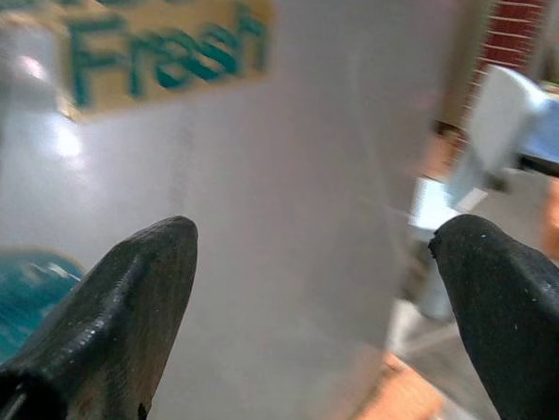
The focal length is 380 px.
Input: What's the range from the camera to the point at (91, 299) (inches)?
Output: I'd estimate 2.5 in.
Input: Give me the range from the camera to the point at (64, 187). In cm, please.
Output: Its depth is about 17.6 cm.
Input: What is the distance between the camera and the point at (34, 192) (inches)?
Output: Close to 6.7 in.
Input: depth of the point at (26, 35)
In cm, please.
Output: About 14.4 cm.
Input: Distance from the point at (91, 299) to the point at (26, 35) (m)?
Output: approx 0.131 m
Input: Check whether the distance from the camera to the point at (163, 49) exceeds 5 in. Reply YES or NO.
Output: YES
